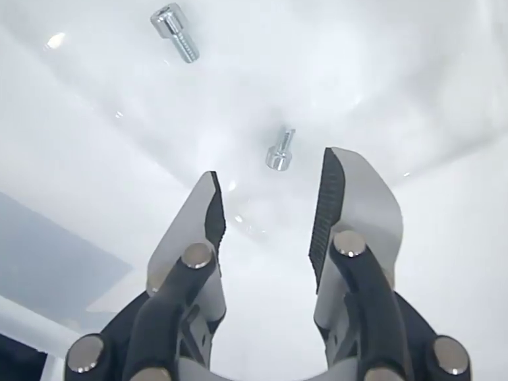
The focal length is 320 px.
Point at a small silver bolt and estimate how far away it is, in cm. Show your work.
Pixel: (170, 21)
Opposite edges: (162, 8), (193, 61)
Apparent size = √((193 − 162)² + (61 − 8)²) = 61 px
True size ≈ 2.5 cm
Distance from the camera = focal length × true size ÷ apparent size = 320 × 2.5 ÷ 61 = 13.1 cm
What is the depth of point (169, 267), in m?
0.087
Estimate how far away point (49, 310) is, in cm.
30.3
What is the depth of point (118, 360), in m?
0.069
